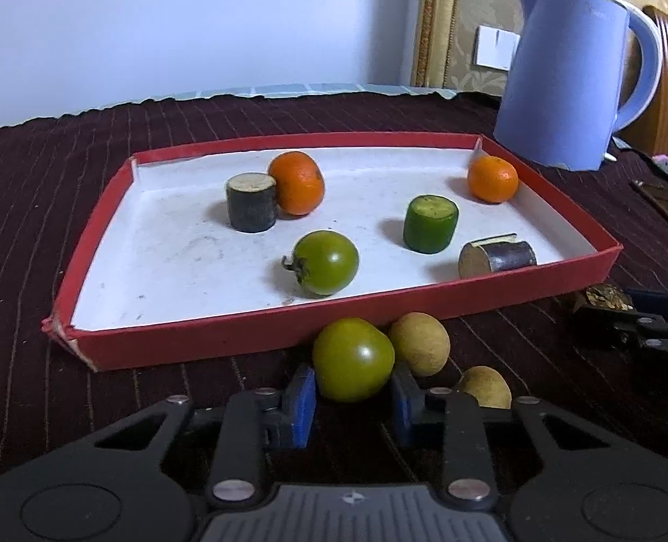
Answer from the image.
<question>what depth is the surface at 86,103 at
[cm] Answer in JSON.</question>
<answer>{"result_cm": 78}</answer>
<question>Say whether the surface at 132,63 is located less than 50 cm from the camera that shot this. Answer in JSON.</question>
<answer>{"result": false}</answer>
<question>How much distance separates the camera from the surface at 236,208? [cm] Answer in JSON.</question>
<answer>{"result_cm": 25}</answer>
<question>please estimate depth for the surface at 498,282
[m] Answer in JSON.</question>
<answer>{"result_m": 0.19}</answer>
